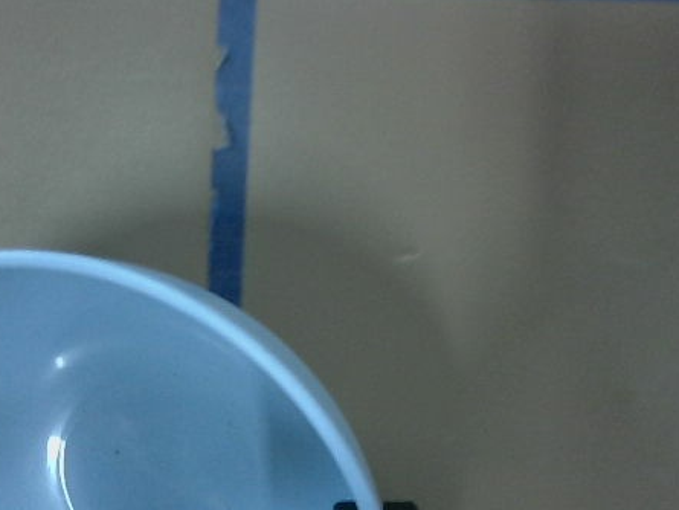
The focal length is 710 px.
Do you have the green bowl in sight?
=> Nope.
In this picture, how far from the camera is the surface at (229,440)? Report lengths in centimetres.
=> 18.9cm from the camera.
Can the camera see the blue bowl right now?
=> Yep.
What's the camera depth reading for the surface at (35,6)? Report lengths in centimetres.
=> The surface at (35,6) sits about 19.2cm away.
